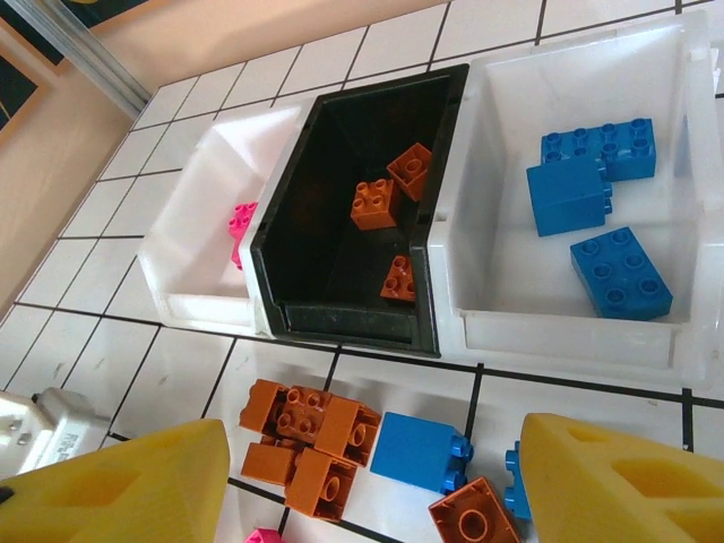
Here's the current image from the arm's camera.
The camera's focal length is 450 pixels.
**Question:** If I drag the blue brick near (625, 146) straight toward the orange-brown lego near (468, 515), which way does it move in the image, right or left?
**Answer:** left

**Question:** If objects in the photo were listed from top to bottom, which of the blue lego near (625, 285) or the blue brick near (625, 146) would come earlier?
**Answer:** the blue brick

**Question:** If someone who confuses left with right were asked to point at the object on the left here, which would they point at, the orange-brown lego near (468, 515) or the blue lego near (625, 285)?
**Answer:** the blue lego

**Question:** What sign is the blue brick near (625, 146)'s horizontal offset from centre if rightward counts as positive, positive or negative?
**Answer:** positive

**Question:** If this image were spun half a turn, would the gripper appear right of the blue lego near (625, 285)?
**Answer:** yes

